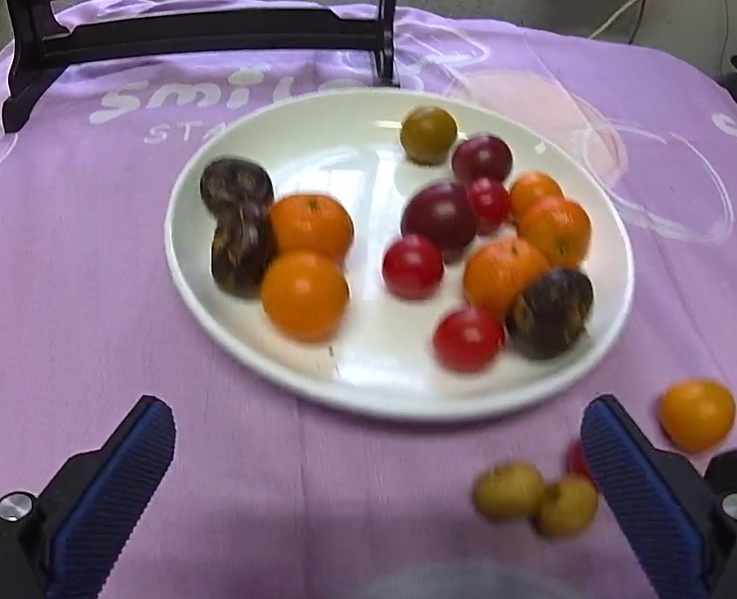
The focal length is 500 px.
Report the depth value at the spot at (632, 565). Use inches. It's about 7.0in away.
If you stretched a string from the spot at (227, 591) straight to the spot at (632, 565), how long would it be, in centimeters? ~17.0cm
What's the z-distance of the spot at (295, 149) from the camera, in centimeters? Close to 32.3cm.
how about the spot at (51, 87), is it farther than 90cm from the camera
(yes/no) No.
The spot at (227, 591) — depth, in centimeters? Looks like 16.6cm.
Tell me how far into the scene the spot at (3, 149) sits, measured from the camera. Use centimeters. The camera is 33.0cm from the spot at (3, 149).
